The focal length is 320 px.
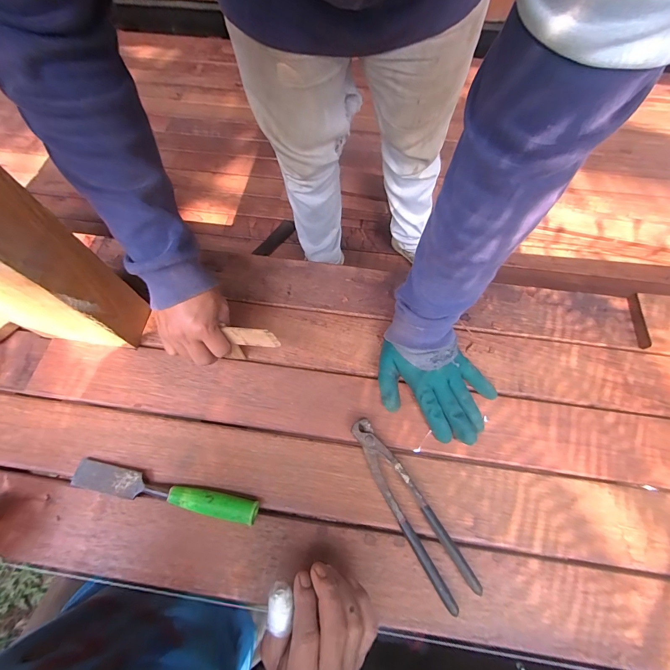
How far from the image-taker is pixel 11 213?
0.282 metres

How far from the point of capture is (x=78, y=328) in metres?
0.414

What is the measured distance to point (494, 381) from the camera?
0.449 m

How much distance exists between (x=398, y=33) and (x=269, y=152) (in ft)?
2.884

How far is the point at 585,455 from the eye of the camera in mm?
410

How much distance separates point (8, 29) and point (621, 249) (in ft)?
4.156

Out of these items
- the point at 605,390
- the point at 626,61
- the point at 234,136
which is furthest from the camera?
the point at 234,136

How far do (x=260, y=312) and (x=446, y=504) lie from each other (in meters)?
0.360

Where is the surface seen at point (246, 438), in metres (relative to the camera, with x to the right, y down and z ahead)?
(-0.117, 0.137, 0.425)

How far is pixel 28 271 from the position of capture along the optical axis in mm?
303

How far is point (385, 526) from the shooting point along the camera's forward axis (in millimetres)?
383

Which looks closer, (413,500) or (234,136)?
(413,500)

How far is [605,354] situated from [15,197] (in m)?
0.706

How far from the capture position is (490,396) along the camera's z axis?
16.99 inches

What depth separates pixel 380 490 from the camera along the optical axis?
0.395 metres

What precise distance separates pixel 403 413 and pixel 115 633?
0.478 metres

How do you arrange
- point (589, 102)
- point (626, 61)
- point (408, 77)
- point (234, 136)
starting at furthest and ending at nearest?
point (234, 136) > point (408, 77) > point (589, 102) > point (626, 61)

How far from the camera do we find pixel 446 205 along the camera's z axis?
1.001 ft

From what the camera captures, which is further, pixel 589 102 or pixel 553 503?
pixel 553 503

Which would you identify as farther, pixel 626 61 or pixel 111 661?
pixel 111 661

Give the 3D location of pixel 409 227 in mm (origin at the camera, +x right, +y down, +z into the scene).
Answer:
(200, -287, 861)

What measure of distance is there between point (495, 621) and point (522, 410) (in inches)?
9.44

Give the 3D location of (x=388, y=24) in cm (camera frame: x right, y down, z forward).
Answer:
(6.6, -38.1, 39.5)
